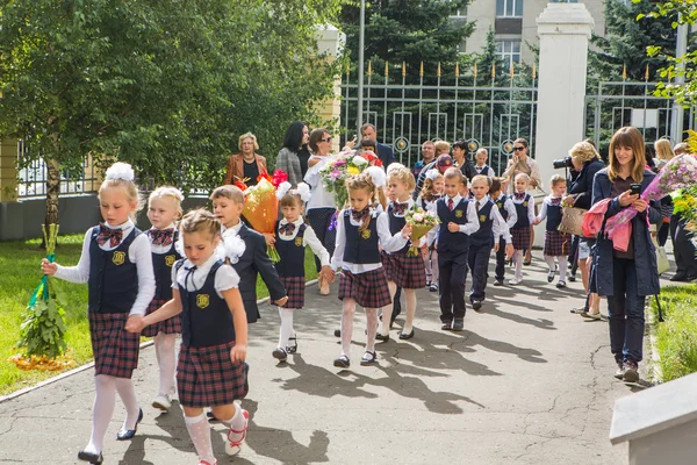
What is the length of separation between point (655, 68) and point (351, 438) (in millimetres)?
25387

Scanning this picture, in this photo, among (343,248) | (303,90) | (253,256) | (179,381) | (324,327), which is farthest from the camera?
(303,90)

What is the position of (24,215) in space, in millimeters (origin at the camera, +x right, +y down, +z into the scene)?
(-6119, -319, 18406)

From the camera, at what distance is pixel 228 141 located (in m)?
18.0

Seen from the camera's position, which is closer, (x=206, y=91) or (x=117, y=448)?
(x=117, y=448)

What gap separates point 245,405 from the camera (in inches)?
269

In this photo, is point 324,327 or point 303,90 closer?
point 324,327

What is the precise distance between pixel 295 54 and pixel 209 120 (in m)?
4.56

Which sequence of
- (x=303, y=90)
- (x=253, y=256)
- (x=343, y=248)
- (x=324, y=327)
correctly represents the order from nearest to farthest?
(x=253, y=256) < (x=343, y=248) < (x=324, y=327) < (x=303, y=90)

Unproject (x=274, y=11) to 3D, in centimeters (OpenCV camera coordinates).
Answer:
(-163, -488, 2145)

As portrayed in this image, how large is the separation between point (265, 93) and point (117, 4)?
12.4ft

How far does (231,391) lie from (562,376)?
11.6 feet

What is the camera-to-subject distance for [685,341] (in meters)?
7.71

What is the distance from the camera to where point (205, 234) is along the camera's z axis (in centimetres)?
523

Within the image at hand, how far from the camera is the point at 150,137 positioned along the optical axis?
14.8 metres

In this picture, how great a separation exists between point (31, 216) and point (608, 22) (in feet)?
61.1

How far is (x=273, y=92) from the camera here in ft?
58.8

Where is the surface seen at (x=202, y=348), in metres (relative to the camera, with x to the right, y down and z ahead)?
(-0.80, 0.63, 5.34)

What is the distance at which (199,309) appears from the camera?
532 centimetres

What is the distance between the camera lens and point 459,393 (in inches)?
287

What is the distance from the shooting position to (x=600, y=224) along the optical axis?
7621 mm

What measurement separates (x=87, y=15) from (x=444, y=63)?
16.7 meters

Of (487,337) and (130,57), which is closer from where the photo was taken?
(487,337)
